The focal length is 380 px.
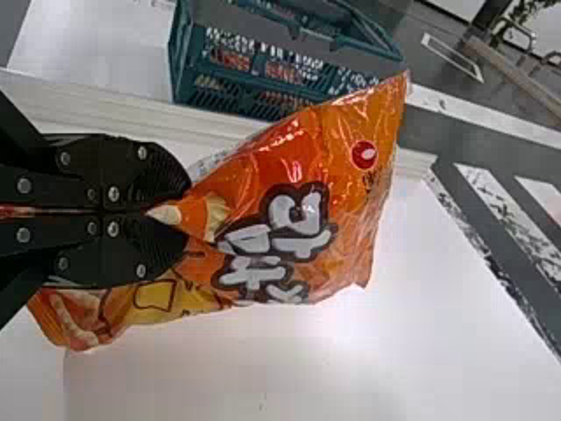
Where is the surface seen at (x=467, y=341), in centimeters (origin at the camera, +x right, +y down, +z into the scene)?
(20.7, 14.5, 40.6)

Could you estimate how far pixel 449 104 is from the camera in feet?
12.472

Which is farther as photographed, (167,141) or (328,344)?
(167,141)

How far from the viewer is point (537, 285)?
1.975 meters

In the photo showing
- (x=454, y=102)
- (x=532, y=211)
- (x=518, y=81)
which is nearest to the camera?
(x=532, y=211)

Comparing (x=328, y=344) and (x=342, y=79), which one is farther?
(x=342, y=79)

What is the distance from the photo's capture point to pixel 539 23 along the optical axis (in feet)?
33.629

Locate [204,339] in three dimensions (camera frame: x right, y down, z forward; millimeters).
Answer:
(-61, 104, 312)

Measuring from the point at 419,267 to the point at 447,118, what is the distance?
134.61 inches

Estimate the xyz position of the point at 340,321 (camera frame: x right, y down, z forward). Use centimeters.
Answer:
(5.9, 10.9, 36.8)

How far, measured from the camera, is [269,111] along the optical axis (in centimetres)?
56.0

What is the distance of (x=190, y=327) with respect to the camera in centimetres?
31.6

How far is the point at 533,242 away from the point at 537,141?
245.8 cm

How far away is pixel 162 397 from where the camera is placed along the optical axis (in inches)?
10.66

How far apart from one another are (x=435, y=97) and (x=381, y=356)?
3941mm

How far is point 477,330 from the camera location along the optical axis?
1.392 feet

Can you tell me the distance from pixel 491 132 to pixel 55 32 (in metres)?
3.991

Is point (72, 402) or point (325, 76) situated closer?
point (72, 402)

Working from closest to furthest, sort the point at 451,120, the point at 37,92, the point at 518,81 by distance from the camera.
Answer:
the point at 37,92 → the point at 451,120 → the point at 518,81

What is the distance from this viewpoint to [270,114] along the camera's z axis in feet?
1.853

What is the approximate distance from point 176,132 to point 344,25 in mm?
394

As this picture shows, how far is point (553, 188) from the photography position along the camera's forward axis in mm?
3198

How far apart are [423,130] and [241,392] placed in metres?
3.019
